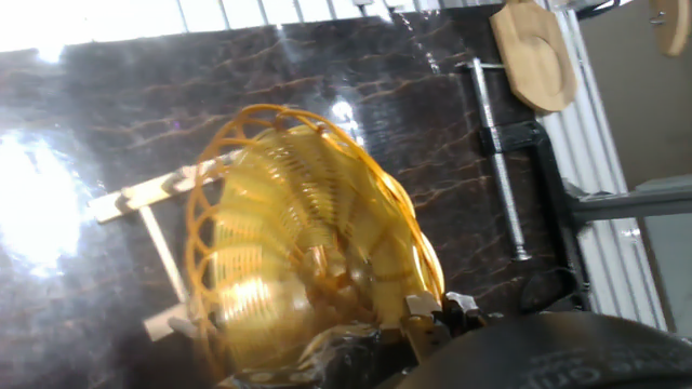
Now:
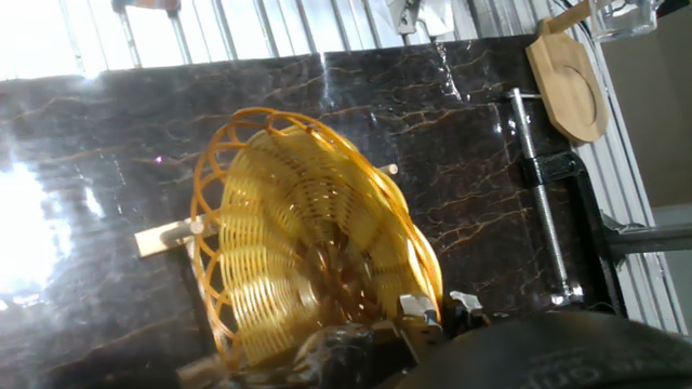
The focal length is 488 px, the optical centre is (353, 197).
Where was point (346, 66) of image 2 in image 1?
[299, 37]
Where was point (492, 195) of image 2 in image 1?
[449, 163]
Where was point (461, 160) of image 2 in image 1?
[417, 129]
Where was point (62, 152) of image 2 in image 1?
[19, 122]
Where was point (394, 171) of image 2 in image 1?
hidden
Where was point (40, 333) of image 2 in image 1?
out of view
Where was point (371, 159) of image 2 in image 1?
hidden
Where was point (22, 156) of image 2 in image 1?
out of view
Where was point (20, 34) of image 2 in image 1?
out of view
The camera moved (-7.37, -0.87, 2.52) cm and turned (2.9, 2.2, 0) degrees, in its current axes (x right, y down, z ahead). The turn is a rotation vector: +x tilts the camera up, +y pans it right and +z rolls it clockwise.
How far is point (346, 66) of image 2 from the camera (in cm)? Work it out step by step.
Same point in image 1: (299, 37)
Lens distortion: small
Without the rotation = (299, 37) rotated by (-2.9, -2.2, 0) degrees = (281, 63)
Shift in x = 281 - 346 = -65 px
Pixels from centre = 281 - 353 = -72 px
Depth = (focal length * move right - pixels from centre * move ahead) / shift = (488 * (-7.37) - (-72) * 2.52) / (-65) = (-3596.56 - (-181.44)) / (-65) = -3415.12 / (-65) = 52.5 cm
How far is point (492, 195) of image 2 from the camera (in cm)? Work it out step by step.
Same point in image 1: (449, 163)
Lens distortion: small
Without the rotation = (449, 163) rotated by (-2.9, -2.2, 0) degrees = (429, 188)
Shift in x = 429 - 492 = -63 px
Pixels from centre = 429 - 353 = 76 px
Depth = (focal length * move right - pixels from centre * move ahead) / shift = (488 * (-7.37) - 76 * 2.52) / (-63) = (-3596.56 - 191.52) / (-63) = -3788.08 / (-63) = 60.1 cm
